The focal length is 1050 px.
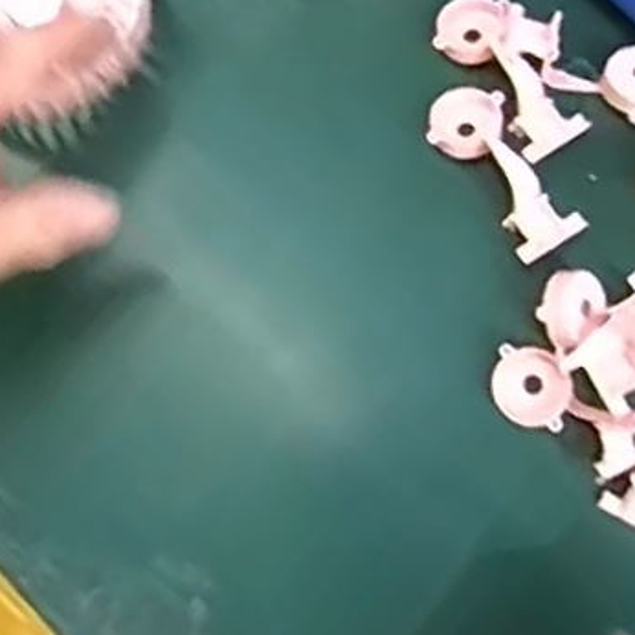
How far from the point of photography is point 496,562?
1.424ft

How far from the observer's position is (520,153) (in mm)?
417

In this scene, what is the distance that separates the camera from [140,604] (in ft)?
1.334

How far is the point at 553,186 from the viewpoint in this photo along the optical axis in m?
0.428

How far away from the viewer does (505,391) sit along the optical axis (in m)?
0.408

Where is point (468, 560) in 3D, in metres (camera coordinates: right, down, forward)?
(0.060, 0.093, 0.435)

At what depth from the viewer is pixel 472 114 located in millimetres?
421

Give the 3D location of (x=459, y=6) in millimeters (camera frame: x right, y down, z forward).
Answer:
(60, -130, 427)

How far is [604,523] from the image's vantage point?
42.5 cm

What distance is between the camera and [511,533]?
1.418 ft

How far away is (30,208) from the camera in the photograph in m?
0.334
